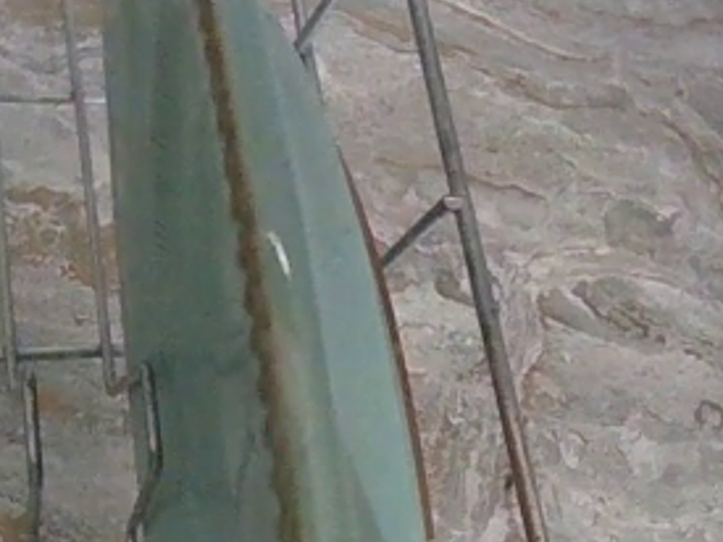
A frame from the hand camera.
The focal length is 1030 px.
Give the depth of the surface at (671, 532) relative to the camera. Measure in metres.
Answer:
0.35
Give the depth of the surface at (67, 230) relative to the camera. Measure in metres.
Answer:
0.32
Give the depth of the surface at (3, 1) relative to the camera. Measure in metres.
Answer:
0.35
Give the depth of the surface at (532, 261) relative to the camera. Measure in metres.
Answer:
0.38
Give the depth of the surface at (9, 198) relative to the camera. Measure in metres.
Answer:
0.32
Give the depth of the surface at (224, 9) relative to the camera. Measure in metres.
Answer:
0.08
